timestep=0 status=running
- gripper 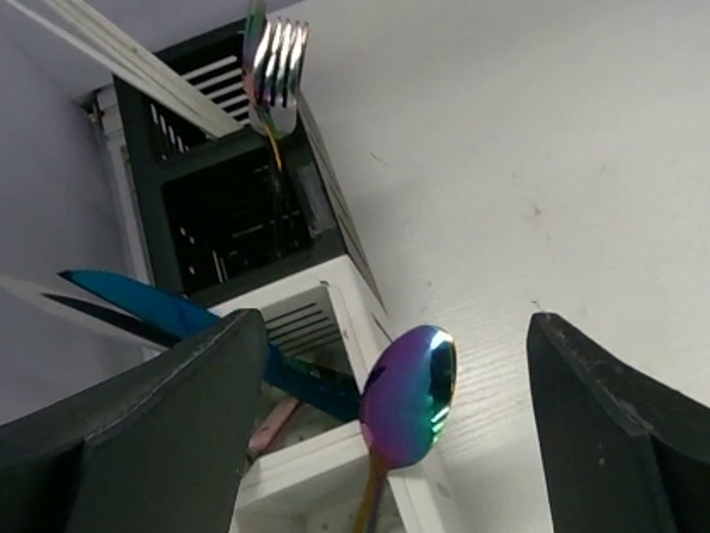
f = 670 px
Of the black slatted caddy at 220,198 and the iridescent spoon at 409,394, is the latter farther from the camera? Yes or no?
No
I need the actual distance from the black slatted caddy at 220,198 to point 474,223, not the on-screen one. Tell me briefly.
Estimated: 0.18 m.
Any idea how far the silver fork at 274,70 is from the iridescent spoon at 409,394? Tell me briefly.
Roughly 0.19 m in a straight line.
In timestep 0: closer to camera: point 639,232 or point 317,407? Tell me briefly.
Point 317,407 is the nearer one.
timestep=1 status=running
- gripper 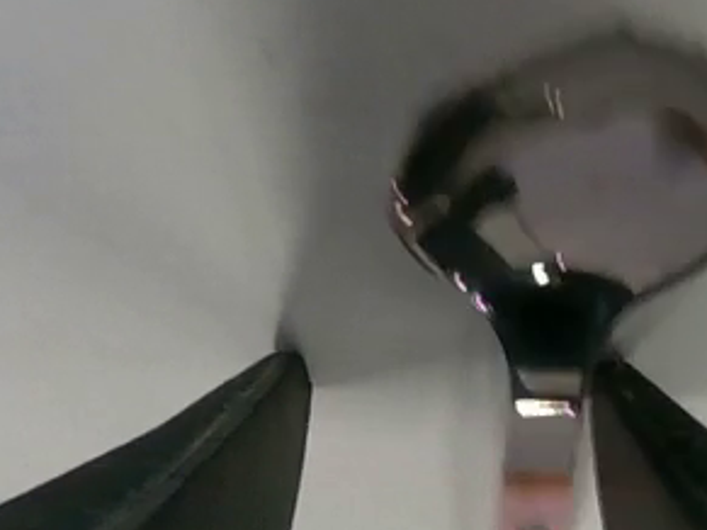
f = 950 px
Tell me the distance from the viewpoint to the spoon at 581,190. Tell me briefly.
I'd estimate 0.11 m.
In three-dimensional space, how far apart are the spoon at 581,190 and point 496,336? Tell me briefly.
Around 0.04 m.
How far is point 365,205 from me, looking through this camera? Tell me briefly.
Close to 0.12 m.
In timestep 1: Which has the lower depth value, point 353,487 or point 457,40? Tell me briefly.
Point 457,40, by the look of it.
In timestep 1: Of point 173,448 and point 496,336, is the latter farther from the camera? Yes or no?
Yes
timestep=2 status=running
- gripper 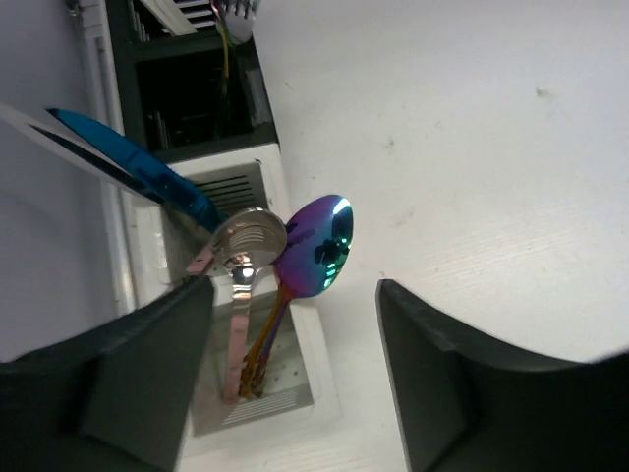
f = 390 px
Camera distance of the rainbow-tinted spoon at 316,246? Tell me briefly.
It's 0.22 m away.
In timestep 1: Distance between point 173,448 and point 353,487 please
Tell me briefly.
Close to 0.08 m.
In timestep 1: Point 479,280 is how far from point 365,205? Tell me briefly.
About 0.02 m.
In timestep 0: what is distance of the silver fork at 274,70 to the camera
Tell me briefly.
0.36 m from the camera.
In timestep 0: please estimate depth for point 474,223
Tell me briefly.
Roughly 0.49 m from the viewpoint.
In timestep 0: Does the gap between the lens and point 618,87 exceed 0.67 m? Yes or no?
No
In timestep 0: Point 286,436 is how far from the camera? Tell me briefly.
Close to 0.41 m.
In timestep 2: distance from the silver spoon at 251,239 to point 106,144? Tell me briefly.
Estimated: 0.10 m.
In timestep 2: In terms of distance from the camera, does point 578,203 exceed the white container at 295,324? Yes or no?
Yes
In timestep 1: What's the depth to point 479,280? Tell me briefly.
Roughly 0.12 m from the viewpoint.
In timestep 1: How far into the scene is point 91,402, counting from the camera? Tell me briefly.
About 0.16 m from the camera.
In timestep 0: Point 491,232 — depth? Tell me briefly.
The camera is 0.48 m from point 491,232.
